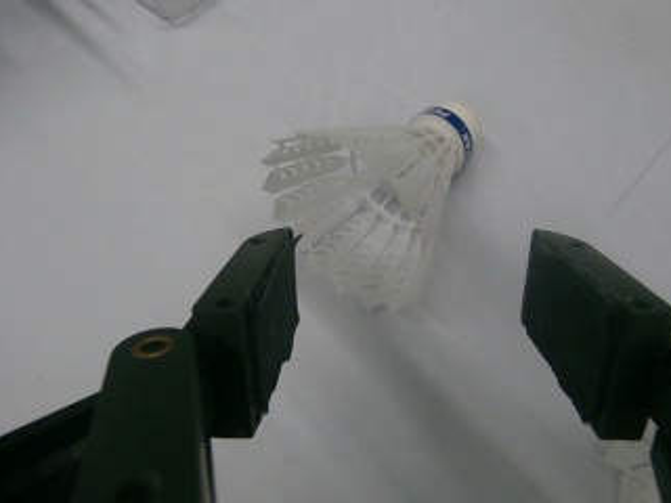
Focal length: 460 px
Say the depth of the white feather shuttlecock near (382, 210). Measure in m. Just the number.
0.166
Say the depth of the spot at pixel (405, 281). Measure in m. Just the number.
0.159
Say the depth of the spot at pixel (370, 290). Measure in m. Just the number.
0.161
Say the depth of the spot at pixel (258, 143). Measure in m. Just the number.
0.202
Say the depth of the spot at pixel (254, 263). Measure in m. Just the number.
0.088
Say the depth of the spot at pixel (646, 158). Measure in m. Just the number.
0.166
